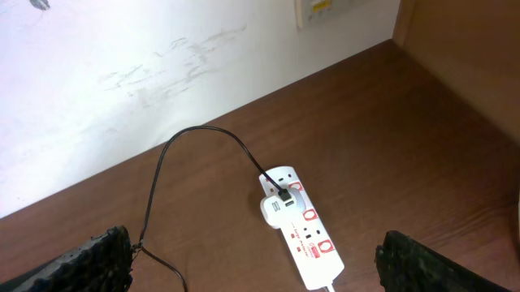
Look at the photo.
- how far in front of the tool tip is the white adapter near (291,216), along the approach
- 10.3 in ahead.
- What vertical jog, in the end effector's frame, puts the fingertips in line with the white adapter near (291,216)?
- Move 8.0 in down.
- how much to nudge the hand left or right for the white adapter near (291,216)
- It's 2.0 in right.
